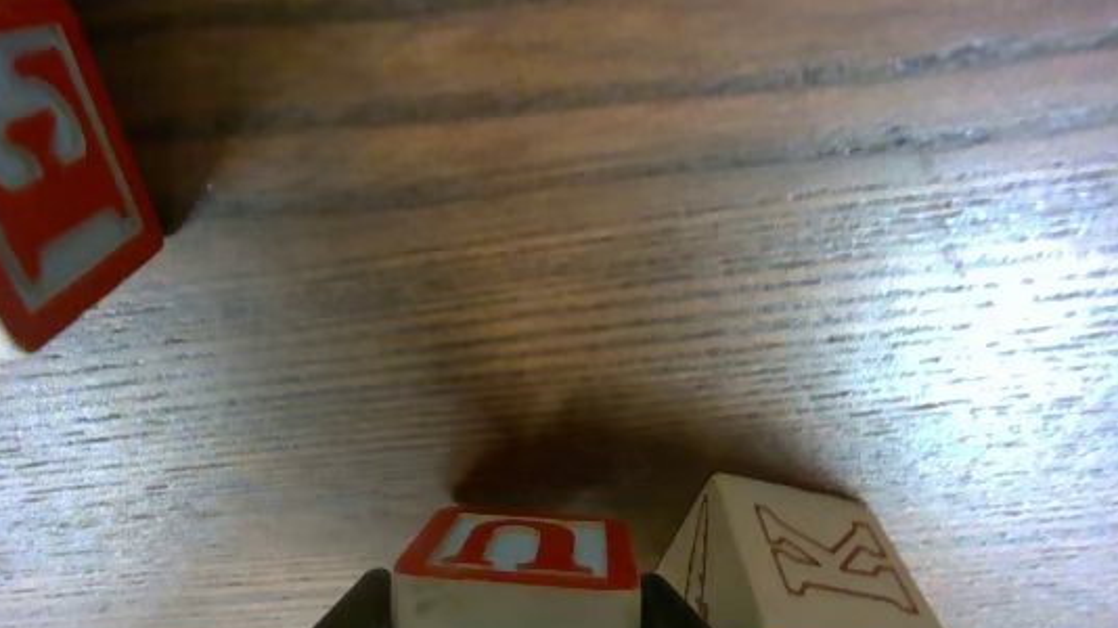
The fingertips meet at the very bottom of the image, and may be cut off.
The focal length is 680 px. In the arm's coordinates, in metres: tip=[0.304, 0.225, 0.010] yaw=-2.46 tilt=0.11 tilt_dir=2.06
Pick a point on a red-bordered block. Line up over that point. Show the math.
Red-bordered block: at (497, 547)
Going straight down, the gripper lands at: (509, 607)
Error right in the picture ≈ -0.002 m
Error up in the picture ≈ 0.010 m
Picture right, in the arm's axes = (cos(yaw), sin(yaw)) = (cos(-2.46), sin(-2.46)) = (-0.777, -0.630)
Picture up, in the arm's axes = (-sin(yaw), cos(yaw)) = (0.630, -0.777)
Move = error right × picture right + error up × picture up = -0.002 × (-0.777, -0.630) + 0.010 × (0.630, -0.777) = (0.008, -0.007) m
Target = tip + move = (0.304, 0.225) + (0.008, -0.007) = (0.312, 0.218) m
Distance to move = √(0.008² + (-0.007)²) = 0.011 m
Lined up before the move (within 0.02 m)? 0.011 < 0.02, so yes
